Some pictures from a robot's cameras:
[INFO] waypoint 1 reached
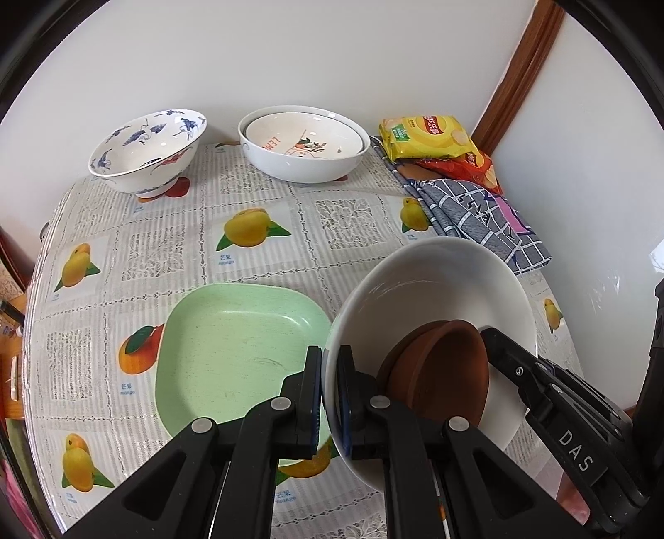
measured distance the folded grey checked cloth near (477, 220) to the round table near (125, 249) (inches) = 18.6
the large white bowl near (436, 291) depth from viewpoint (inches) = 5.2
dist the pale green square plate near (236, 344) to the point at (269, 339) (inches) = 1.2
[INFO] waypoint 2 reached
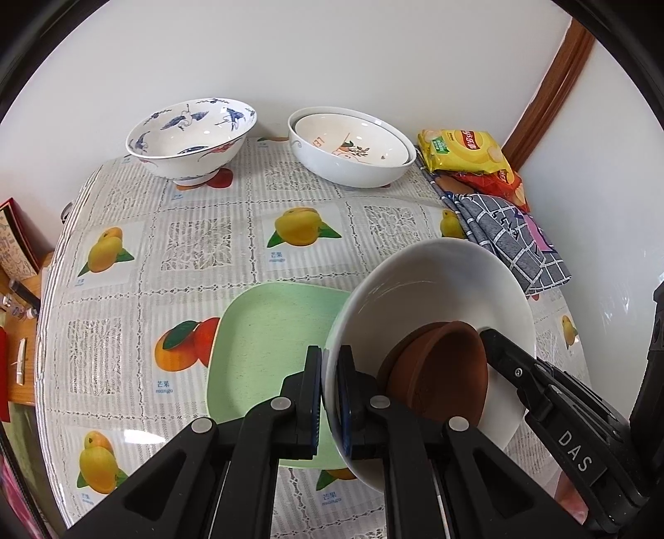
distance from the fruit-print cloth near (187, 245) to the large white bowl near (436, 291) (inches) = 9.9
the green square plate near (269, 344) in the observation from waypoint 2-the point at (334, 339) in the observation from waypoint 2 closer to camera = point at (334, 339) in the observation from waypoint 2
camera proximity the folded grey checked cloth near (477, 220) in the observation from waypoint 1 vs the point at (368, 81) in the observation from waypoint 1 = folded grey checked cloth near (477, 220) in the observation from waypoint 1
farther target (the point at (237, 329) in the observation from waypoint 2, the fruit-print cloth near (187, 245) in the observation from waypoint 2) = fruit-print cloth near (187, 245) in the observation from waypoint 2
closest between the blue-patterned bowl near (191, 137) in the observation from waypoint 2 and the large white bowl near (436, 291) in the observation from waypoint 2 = large white bowl
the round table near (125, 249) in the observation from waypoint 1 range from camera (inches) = 9.4
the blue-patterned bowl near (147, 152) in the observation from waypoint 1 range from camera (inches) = 11.5
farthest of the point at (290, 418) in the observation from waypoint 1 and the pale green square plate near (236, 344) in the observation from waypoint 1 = pale green square plate near (236, 344) in the observation from waypoint 1
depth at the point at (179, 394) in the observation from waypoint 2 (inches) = 7.2
